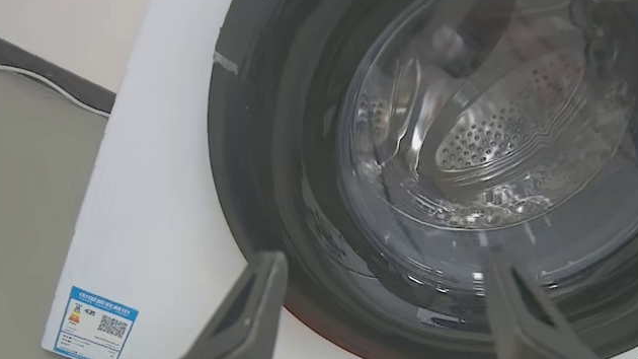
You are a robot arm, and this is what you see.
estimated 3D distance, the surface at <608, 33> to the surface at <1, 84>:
90.1 cm.
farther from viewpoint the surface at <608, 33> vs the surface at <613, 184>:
The surface at <613, 184>.
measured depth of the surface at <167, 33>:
38.7 cm.
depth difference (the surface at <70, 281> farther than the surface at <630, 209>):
9.9 cm.
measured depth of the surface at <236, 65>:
36.2 cm.
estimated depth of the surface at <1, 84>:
87.2 cm.
